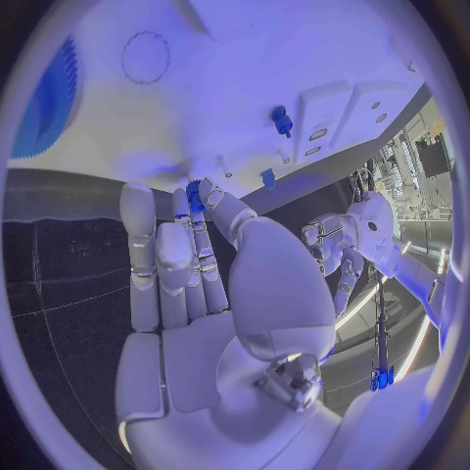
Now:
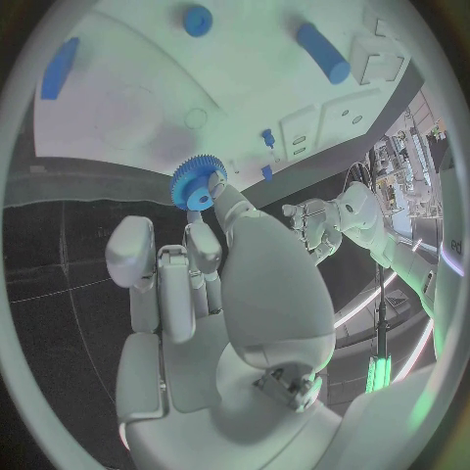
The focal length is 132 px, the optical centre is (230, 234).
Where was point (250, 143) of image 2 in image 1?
[252, 129]
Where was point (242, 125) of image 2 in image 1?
[244, 90]
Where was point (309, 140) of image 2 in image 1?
[328, 136]
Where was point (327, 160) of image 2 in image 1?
[334, 165]
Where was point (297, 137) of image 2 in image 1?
[317, 129]
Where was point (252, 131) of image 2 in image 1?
[258, 106]
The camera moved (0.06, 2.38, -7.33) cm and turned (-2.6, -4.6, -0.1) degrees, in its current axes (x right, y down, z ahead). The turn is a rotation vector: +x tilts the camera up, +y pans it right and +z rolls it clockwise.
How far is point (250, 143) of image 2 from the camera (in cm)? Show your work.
Same point in image 1: (252, 129)
Lens distortion: too large to triangulate
Depth by eye ≈ 17.4 cm
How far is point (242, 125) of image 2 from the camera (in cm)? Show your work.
Same point in image 1: (244, 90)
Lens distortion: too large to triangulate
Depth by eye ≈ 13.7 cm
